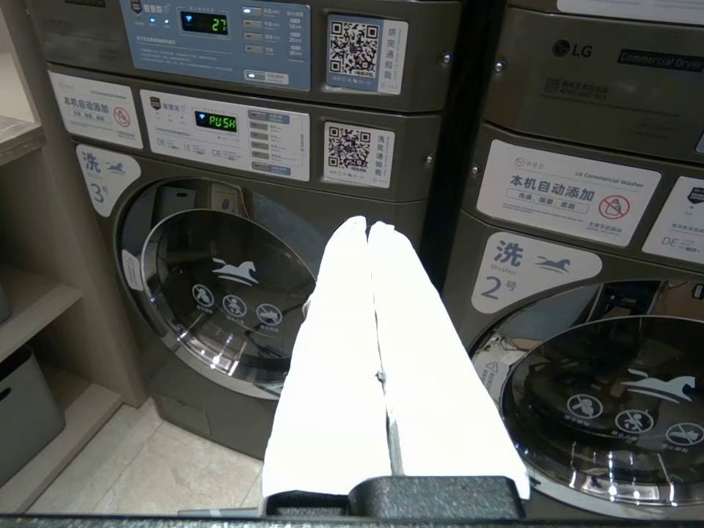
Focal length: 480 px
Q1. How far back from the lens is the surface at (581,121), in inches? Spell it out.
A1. twenty-two inches

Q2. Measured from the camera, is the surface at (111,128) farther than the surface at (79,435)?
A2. no

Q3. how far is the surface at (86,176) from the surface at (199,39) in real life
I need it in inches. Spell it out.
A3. sixteen inches

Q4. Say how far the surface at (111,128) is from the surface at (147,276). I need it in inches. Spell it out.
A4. thirteen inches

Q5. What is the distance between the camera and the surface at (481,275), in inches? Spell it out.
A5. twenty-nine inches

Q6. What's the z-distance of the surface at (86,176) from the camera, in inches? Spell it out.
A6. thirty-four inches

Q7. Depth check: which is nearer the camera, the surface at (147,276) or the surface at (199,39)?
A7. the surface at (199,39)

